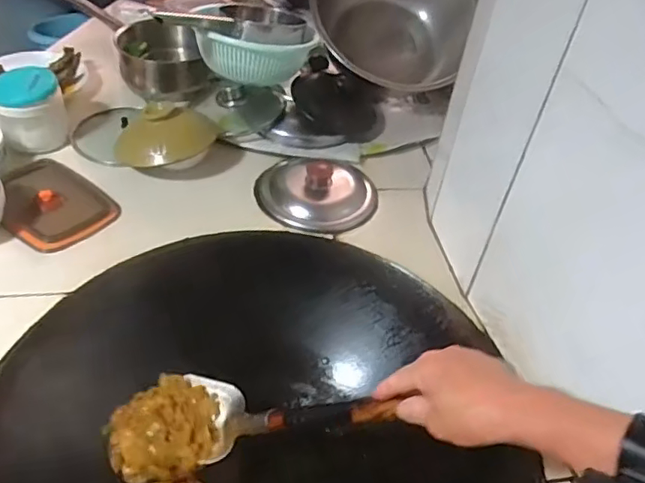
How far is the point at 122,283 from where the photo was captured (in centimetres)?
73.4

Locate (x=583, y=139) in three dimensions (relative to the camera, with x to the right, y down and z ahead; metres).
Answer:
(0.235, -0.092, 0.511)

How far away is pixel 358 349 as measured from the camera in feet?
2.595

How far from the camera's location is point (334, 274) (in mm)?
807

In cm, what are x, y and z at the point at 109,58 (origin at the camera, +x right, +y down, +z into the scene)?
(-42.2, -36.3, 112.4)

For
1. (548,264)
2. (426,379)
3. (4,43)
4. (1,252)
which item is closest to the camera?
(426,379)

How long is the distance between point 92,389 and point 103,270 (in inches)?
5.89

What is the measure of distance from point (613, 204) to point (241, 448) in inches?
20.51

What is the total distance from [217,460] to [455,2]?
85.9cm

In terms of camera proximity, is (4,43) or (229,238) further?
(4,43)

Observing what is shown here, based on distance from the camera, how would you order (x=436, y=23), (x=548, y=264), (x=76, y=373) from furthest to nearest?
(x=436, y=23) → (x=76, y=373) → (x=548, y=264)

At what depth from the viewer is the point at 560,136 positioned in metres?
0.536

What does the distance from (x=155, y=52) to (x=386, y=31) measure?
443 mm

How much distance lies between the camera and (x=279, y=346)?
79.8 cm

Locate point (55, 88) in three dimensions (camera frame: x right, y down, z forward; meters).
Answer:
(-0.409, -0.235, 0.866)

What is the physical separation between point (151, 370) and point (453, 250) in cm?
44.6

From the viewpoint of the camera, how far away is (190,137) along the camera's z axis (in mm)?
855

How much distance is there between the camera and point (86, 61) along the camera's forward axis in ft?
3.615

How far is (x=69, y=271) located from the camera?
2.383 ft

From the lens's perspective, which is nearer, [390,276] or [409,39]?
[390,276]

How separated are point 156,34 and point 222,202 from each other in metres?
0.399

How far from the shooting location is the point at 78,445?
629 mm

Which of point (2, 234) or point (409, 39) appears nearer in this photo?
point (2, 234)
